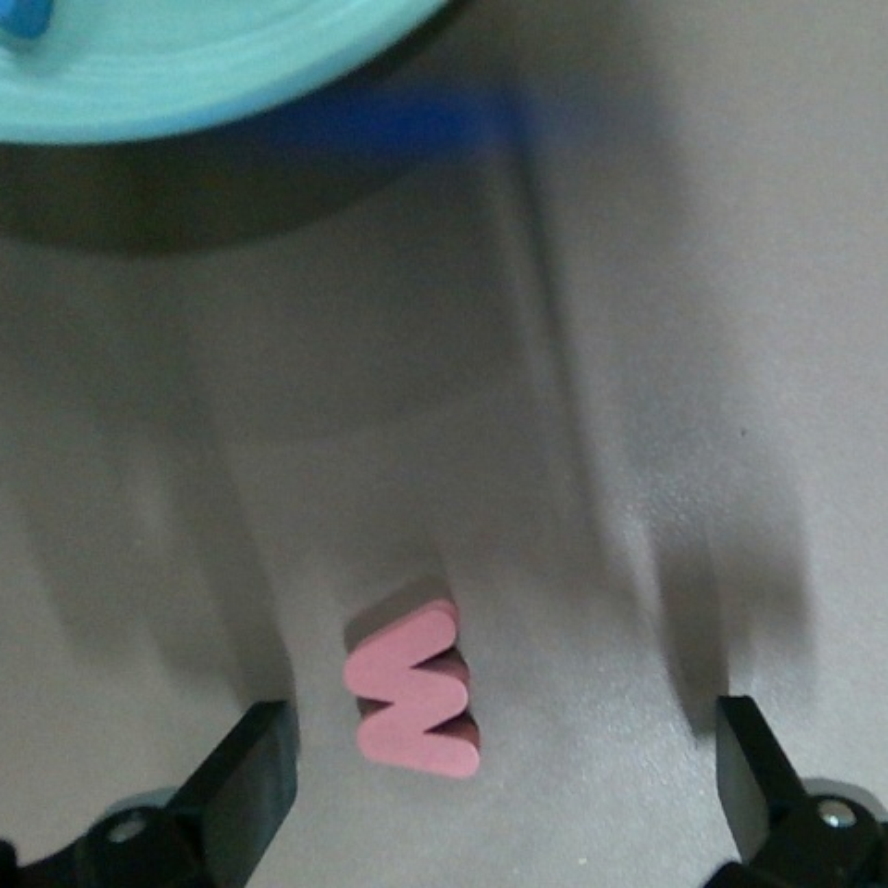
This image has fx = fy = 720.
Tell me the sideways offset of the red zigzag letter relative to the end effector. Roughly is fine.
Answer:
left 21mm
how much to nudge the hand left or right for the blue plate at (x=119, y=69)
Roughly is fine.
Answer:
left 70mm
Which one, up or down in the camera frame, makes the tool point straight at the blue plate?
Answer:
up
